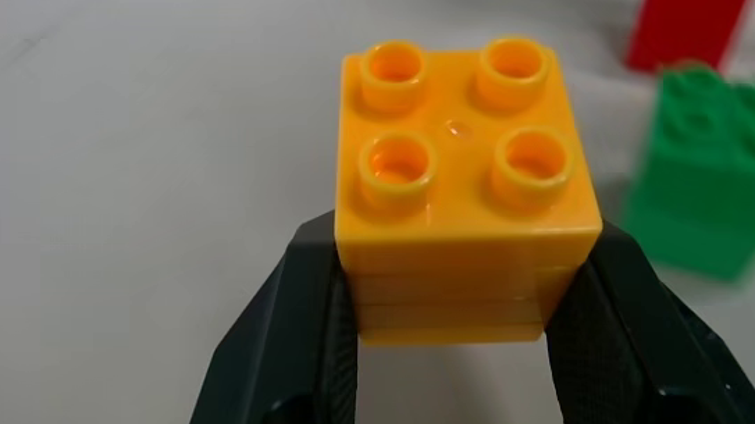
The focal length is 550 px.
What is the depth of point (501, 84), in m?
0.076
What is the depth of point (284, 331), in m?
0.063
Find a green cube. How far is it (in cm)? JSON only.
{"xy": [725, 167], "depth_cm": 11.3}
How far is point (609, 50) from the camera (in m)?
0.206
